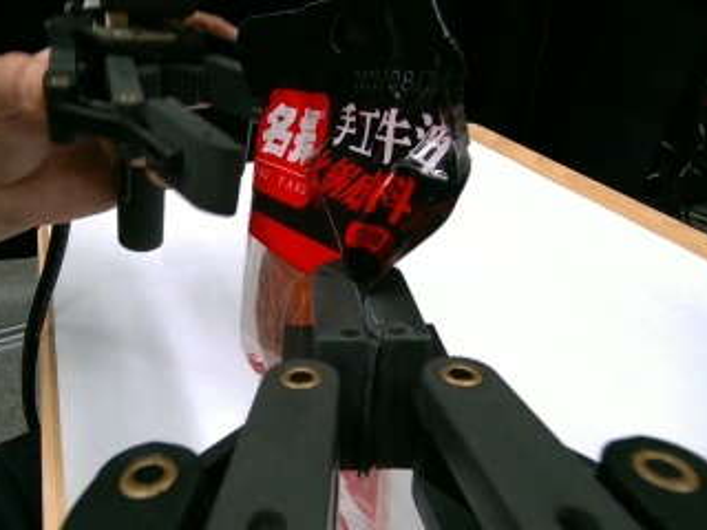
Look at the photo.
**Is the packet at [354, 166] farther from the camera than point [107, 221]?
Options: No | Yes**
No

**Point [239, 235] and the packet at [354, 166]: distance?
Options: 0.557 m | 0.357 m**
0.357 m

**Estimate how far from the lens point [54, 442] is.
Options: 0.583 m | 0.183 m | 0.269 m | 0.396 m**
0.269 m

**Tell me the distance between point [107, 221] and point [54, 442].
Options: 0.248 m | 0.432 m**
0.248 m

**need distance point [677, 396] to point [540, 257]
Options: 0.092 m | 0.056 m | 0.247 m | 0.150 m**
0.150 m

